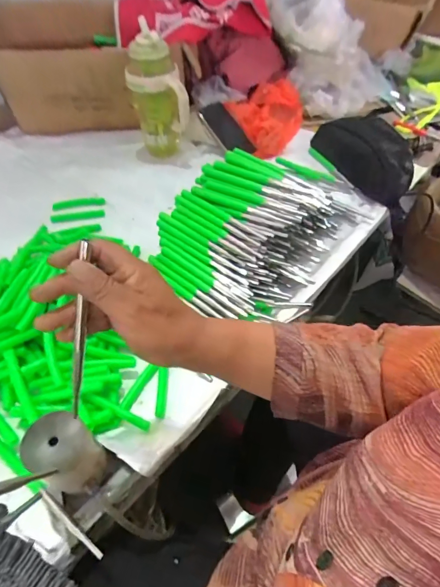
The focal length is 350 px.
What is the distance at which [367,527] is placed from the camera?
0.766ft

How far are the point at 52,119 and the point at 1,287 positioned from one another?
0.543 metres

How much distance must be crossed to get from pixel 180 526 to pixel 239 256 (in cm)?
65.8

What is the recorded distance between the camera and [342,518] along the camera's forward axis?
25.4 centimetres

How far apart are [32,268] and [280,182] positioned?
0.412 metres

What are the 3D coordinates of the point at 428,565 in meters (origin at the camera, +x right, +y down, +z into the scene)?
(0.111, 0.145, 0.191)

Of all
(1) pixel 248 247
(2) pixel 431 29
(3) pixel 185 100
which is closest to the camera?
(1) pixel 248 247

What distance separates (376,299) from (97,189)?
3.176 feet

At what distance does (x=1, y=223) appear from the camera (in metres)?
0.810

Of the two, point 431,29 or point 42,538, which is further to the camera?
point 431,29

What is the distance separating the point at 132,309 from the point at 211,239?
0.310m

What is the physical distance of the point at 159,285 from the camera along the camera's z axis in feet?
0.952

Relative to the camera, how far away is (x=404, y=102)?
3.221 ft

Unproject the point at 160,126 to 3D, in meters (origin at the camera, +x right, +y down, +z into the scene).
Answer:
(-0.137, -0.383, 0.803)

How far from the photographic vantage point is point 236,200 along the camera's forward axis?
571 mm

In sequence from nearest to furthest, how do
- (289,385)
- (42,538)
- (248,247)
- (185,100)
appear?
(289,385) → (42,538) → (248,247) → (185,100)

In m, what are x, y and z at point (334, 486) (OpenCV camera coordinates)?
(0.093, 0.156, 0.289)

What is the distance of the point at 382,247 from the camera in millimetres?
1145

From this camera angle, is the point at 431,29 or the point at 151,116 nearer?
the point at 151,116

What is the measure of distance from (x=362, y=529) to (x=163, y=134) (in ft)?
2.691

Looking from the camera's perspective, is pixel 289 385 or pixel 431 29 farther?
pixel 431 29

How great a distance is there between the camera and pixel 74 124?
86.6cm

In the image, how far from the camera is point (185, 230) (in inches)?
22.79
